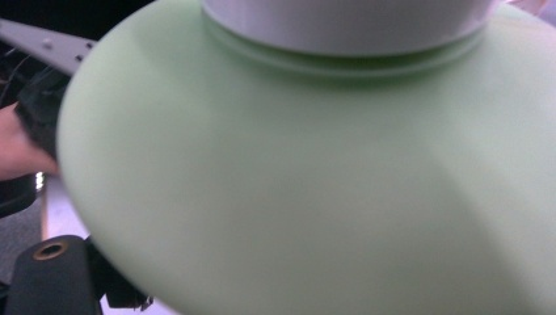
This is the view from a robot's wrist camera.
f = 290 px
> How far off is pixel (76, 230) from whoever took this picture?
a: 46 inches
b: 95 inches
c: 11 inches
d: 22 inches
c: 11 inches
